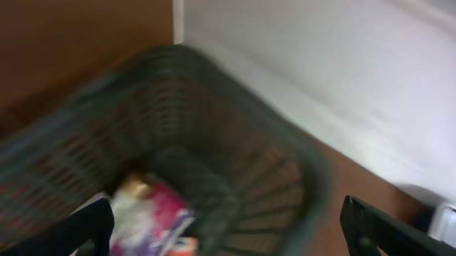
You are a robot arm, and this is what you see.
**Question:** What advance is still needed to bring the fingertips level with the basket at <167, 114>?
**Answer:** 0.316 m

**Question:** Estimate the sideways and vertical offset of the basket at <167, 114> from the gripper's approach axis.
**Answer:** 0.112 m to the left, 0.088 m down

